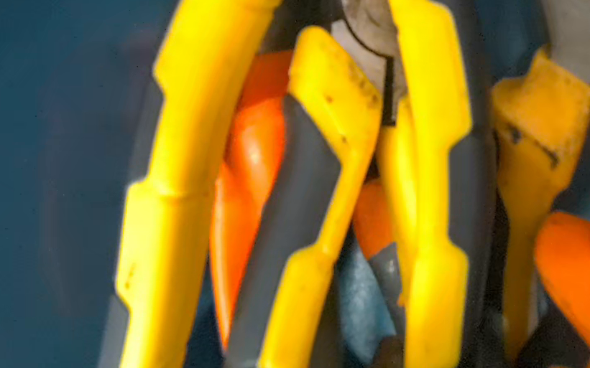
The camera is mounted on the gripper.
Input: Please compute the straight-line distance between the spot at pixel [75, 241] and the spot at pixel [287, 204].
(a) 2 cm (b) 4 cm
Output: b
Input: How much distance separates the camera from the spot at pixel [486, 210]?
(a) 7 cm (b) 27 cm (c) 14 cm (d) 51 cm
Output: a
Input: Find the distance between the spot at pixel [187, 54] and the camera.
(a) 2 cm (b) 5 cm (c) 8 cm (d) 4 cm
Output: c
